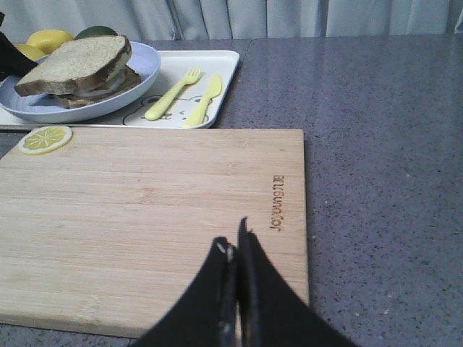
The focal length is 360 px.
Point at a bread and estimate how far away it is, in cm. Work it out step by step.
Position in the image: (76, 61)
Endpoints: (26, 74), (127, 62)
Apparent size = √((127 − 26)² + (74 − 62)²) = 102 px
Physical size ≈ 14.2 cm
Distance = focal length × physical size / apparent size = 360 × 14.2 / 102 = 50.1 cm
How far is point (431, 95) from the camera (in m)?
0.472
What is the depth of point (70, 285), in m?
0.255
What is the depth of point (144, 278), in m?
0.255
